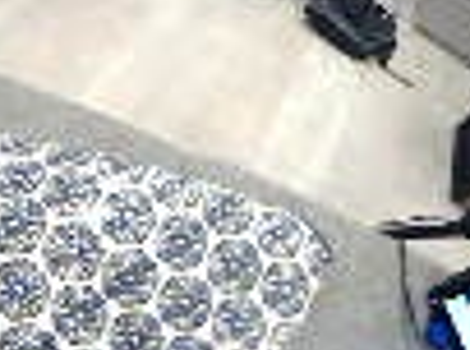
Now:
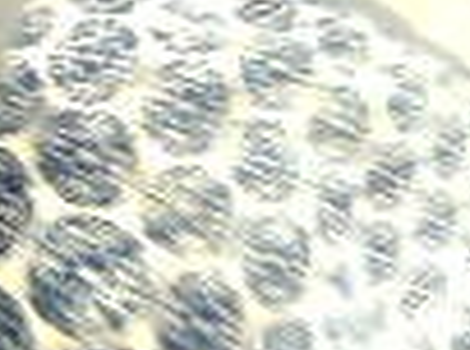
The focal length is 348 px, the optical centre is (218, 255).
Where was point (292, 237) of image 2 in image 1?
[39, 339]
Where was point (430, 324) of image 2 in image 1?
out of view
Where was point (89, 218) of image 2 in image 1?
out of view
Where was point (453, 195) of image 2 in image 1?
[199, 278]
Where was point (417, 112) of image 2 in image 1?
[146, 224]
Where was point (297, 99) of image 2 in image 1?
[34, 242]
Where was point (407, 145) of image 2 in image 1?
[143, 251]
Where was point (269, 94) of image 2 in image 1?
[13, 243]
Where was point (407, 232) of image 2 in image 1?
[157, 317]
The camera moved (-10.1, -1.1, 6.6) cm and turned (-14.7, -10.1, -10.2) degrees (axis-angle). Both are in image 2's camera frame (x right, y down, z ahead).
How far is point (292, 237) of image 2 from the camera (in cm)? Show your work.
Match in image 1: (39, 339)
Lens distortion: too large to triangulate
Depth ≈ 13.6 cm
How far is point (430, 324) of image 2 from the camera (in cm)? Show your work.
Match in image 1: out of view, so can't triangulate
Depth ≈ 17.8 cm
